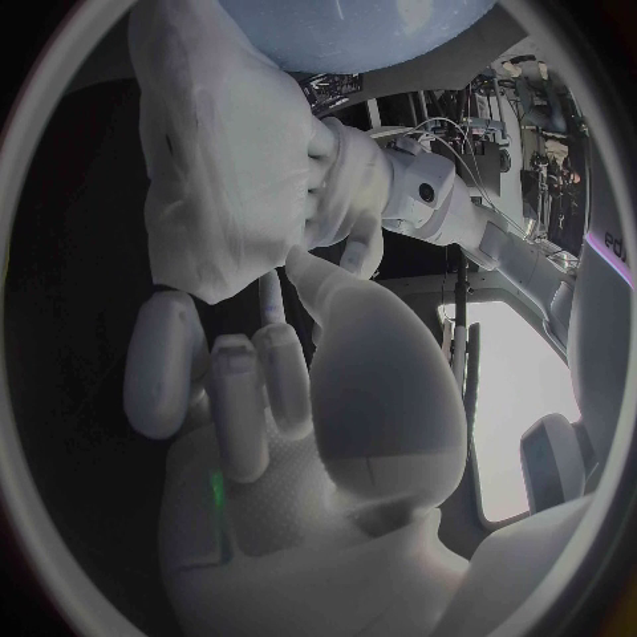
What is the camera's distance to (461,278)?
55.4 cm

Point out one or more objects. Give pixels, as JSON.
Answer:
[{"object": "mask", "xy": [219, 174]}]

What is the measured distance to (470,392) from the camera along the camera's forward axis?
1.252ft

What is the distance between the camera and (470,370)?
1.351 feet
